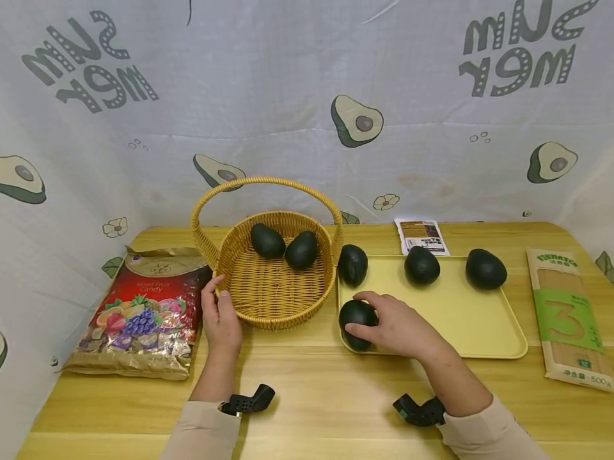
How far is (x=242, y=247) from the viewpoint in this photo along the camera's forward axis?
652 mm

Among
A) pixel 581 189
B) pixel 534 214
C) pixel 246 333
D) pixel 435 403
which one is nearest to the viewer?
pixel 435 403

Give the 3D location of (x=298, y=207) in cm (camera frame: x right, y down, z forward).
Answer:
(-1.9, -5.4, 65.8)

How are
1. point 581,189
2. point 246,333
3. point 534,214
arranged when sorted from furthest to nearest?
point 534,214, point 581,189, point 246,333

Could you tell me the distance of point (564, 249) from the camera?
607 mm

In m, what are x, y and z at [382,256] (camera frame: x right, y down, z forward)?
(0.158, 0.062, 0.632)

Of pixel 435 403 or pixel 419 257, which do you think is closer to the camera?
pixel 435 403

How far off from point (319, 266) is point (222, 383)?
0.293m

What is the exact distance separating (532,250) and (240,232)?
606 mm

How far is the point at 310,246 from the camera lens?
2.007 ft

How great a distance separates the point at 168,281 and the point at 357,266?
0.362 meters

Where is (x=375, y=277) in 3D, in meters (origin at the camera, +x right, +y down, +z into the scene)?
(0.137, 0.107, 0.603)

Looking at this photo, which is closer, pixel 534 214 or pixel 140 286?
pixel 140 286

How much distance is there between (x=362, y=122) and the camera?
1.623ft

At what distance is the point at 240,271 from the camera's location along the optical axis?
2.035 ft

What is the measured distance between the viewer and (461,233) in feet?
2.190

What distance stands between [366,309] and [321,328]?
0.095 metres

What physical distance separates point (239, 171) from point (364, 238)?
1.021 feet

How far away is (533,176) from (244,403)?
2.196ft

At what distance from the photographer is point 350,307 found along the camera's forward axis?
0.511m

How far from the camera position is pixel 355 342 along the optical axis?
0.479 m

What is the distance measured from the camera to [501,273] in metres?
0.546
